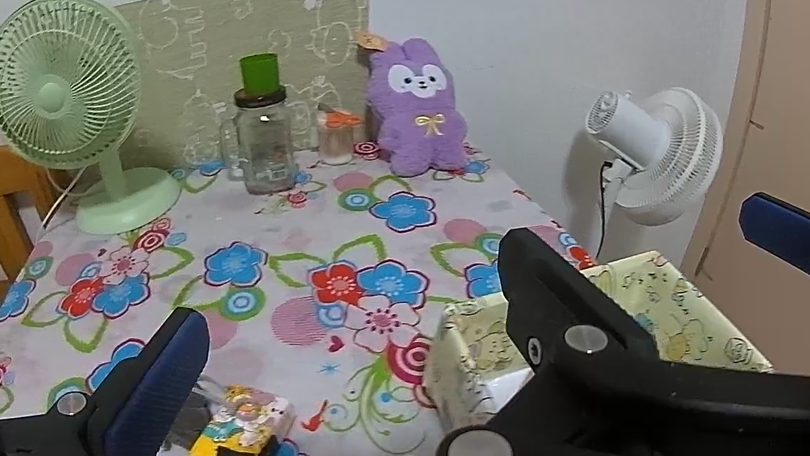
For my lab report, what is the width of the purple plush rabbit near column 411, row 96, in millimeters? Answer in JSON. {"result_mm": 118}
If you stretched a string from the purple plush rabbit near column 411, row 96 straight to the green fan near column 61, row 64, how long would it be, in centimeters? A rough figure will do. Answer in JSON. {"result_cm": 47}
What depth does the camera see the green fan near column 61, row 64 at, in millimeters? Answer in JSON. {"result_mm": 356}
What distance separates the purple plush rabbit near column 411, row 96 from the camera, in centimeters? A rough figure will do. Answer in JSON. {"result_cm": 62}
